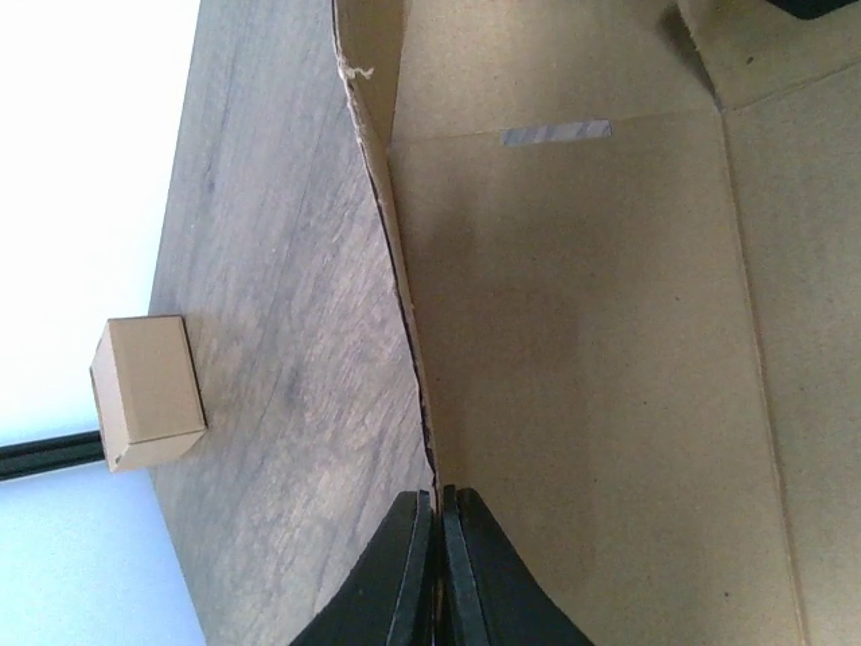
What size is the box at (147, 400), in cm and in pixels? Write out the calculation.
Actual span ≈ 13.6 cm
Edges: (131, 318), (159, 462)
Span in the image = √((159 - 131)² + (462 - 318)²) = 147 px
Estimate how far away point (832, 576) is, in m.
0.13
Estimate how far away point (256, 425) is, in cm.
38.6
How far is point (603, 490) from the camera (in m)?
0.14
